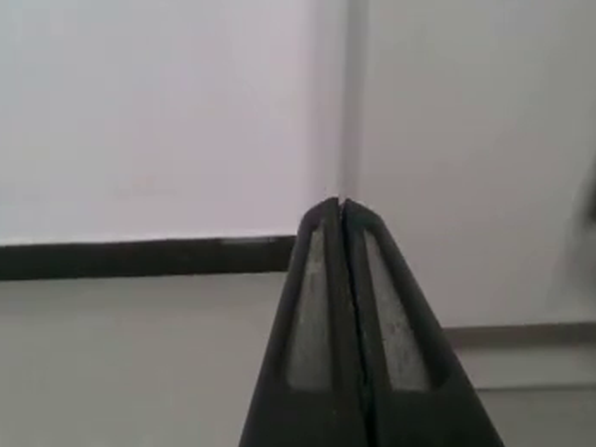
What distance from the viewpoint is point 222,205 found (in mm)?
712

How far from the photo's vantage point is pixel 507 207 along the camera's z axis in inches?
18.80

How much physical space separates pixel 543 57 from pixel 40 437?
60.4 centimetres

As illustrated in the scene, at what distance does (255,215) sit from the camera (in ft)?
2.376

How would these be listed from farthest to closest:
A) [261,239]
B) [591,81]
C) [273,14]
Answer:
[261,239], [273,14], [591,81]

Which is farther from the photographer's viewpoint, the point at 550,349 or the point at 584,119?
the point at 550,349

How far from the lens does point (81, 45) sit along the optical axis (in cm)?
59.8

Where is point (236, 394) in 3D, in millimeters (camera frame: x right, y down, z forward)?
(-71, 196, 636)

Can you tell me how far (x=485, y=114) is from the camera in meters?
0.424

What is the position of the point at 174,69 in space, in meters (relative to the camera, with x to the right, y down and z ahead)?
(-0.135, -0.168, 0.617)

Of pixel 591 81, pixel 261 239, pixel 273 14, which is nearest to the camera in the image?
pixel 591 81

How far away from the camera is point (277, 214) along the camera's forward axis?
28.52 inches

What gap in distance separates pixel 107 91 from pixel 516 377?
22.63 inches

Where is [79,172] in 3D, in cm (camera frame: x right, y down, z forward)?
(-26.4, -6.1, 67.7)

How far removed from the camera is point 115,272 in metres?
0.744

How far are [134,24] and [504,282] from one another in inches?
17.98

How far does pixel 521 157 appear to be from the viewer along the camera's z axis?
449 mm

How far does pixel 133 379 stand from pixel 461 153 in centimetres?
44.9

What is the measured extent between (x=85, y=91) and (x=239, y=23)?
189 mm

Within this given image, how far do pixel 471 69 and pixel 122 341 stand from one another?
51.0cm

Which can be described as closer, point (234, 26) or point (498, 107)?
point (498, 107)

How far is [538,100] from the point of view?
16.55 inches

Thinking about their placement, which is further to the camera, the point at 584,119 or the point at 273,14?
the point at 273,14
